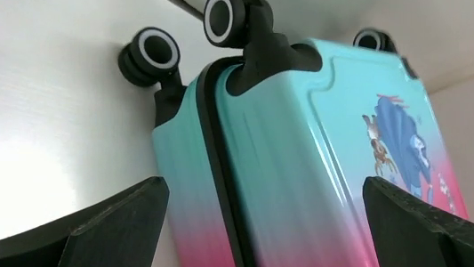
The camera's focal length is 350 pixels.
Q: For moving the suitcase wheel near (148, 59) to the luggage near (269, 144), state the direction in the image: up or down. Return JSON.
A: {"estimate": "down"}
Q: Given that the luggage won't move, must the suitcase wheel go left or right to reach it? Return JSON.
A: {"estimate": "right"}
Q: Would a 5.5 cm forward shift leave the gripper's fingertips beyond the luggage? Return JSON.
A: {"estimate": false}
